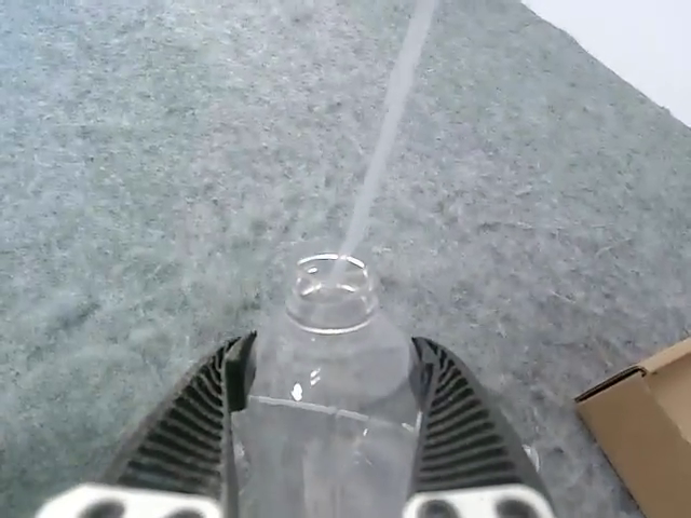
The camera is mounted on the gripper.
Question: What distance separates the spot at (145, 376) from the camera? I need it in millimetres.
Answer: 219mm or so.

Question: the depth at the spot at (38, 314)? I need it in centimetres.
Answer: About 22.7cm from the camera.

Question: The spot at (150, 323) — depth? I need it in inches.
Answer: Depth: 9.1in.

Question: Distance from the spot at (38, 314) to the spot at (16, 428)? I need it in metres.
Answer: About 0.052m.

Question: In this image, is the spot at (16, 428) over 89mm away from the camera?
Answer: yep

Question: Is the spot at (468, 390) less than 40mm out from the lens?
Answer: nope

